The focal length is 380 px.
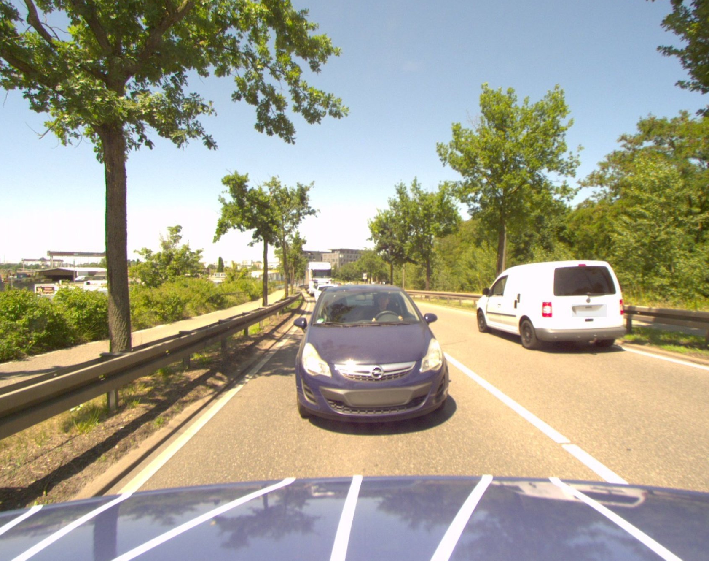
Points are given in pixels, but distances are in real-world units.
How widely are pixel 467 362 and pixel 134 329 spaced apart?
977 cm

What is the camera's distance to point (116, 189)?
17.3 feet

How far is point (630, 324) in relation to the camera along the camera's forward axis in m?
5.97

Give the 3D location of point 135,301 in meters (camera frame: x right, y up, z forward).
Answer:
(-7.19, -0.68, 12.65)

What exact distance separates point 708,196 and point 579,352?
22.8 m

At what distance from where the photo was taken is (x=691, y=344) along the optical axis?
8.13m

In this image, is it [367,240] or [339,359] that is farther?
[367,240]

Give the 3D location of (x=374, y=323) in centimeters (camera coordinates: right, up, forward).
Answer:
(31, -64, 580)

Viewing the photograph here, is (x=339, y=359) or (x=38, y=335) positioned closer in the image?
(x=339, y=359)

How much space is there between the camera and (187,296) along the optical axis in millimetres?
16960

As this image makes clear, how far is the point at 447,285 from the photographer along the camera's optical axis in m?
43.2

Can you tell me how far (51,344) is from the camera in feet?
27.1

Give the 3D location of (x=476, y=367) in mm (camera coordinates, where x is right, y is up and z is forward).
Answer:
(2246, -1598, 7037)

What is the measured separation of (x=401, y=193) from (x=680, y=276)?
1813cm

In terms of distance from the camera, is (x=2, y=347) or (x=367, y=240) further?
(x=367, y=240)

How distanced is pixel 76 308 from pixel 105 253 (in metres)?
5.26

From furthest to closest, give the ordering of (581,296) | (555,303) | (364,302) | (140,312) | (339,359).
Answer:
1. (140,312)
2. (555,303)
3. (581,296)
4. (364,302)
5. (339,359)

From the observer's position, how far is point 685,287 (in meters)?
17.0

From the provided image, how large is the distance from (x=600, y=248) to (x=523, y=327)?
33816 mm

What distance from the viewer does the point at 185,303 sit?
54.8 feet

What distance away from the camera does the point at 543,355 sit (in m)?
7.87

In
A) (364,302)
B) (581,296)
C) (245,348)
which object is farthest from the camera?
(245,348)

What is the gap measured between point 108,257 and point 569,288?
7098mm
